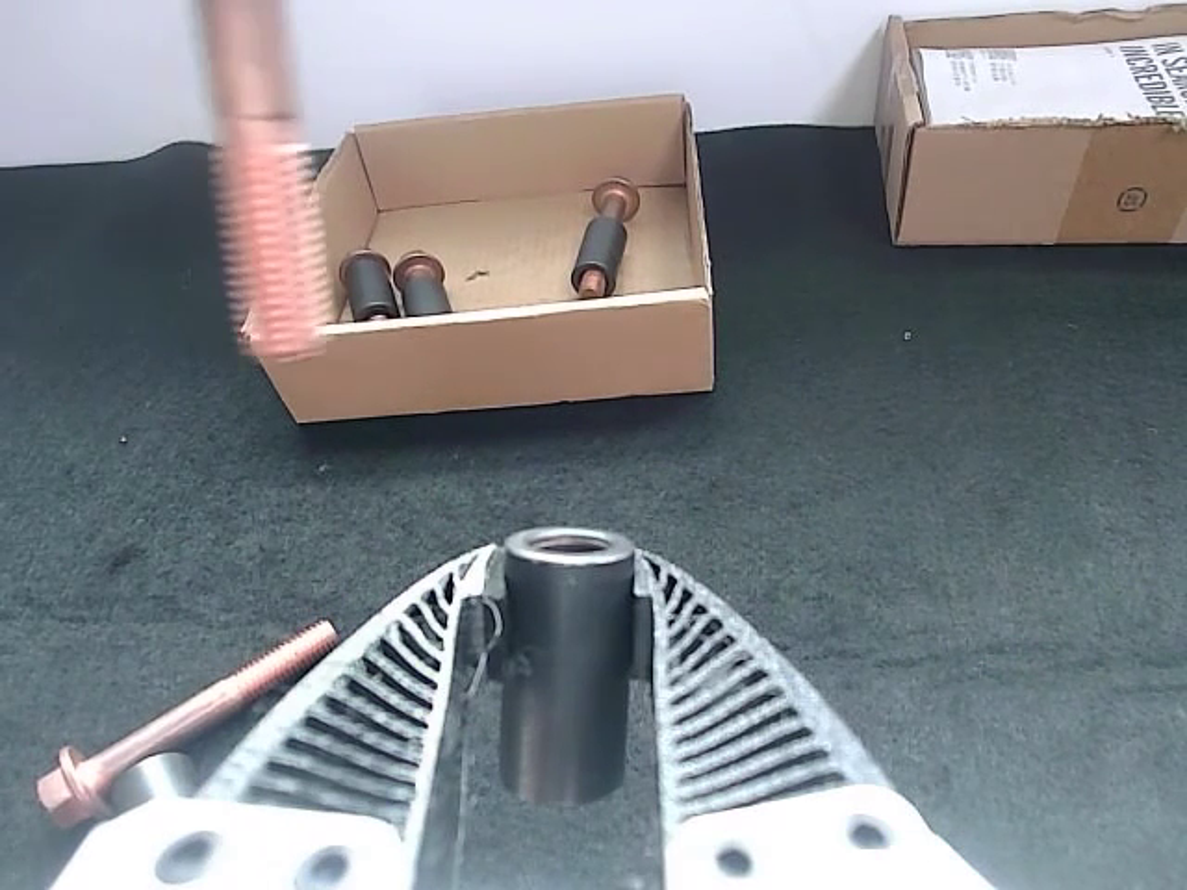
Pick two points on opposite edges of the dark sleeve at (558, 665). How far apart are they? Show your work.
Real size ≈ 1.8 cm
Edges: (503, 665), (631, 667)
Apparent size = sqrt((631 - 503)^2 + (667 - 665)^2) = 128 px
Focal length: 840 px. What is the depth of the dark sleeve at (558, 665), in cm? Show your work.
Distance = focal length * real size / apparent size = 840 * 1.8 / 128 = 11.8 cm
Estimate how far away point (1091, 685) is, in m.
0.219
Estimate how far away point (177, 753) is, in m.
0.222
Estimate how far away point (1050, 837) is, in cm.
19.4
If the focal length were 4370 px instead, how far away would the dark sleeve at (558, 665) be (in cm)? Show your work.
Distance = focal length * real size / apparent size = 4370 * 1.8 / 128 = 61.5 cm
